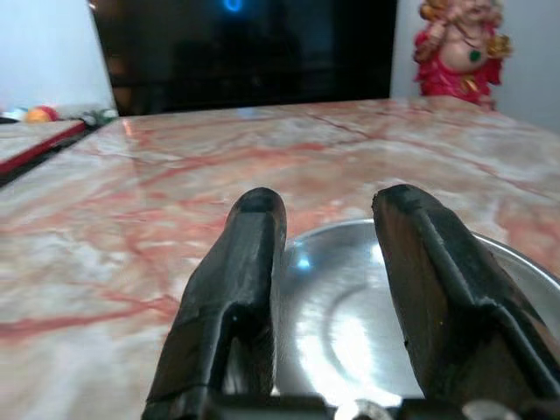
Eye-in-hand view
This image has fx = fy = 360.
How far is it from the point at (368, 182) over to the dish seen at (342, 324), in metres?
0.26 metres
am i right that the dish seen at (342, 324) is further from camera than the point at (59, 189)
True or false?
false
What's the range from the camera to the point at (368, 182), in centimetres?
45 centimetres
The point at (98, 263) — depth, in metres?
0.32 metres
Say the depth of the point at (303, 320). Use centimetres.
23 centimetres
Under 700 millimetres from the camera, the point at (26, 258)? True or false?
true
